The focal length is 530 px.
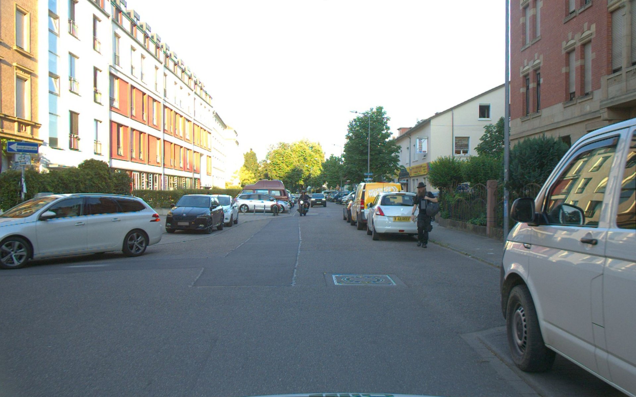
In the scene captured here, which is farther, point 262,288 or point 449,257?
point 449,257

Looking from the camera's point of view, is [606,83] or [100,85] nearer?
[606,83]

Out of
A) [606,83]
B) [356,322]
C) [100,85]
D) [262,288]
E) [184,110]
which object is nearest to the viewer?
[356,322]

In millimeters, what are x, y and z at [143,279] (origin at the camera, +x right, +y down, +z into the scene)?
(-2971, 1330, 8830)

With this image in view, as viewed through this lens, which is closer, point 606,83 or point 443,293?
point 443,293

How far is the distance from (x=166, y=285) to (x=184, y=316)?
2304mm

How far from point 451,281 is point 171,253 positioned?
715 cm

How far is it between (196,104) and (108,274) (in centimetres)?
6533

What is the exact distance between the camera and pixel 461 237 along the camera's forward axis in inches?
673

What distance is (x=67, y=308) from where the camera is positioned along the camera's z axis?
6896mm

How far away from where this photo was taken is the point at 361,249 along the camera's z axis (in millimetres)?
13618

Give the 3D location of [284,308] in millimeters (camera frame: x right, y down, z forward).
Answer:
(-488, 1361, 6724)

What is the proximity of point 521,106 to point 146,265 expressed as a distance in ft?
79.6

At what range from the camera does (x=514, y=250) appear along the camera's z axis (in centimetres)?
492

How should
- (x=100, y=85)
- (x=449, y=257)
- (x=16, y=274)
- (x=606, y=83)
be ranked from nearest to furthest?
1. (x=16, y=274)
2. (x=449, y=257)
3. (x=606, y=83)
4. (x=100, y=85)

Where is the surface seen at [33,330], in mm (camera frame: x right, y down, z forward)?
(-3181, 1424, 5882)

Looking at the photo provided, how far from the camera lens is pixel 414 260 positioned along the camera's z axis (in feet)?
37.4

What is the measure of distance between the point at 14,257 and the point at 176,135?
52217 millimetres

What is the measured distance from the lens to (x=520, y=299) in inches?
189

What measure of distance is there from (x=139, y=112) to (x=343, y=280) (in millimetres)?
43455

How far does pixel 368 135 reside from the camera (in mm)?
51657

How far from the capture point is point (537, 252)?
4.44 meters

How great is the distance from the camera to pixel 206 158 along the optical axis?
7907 cm
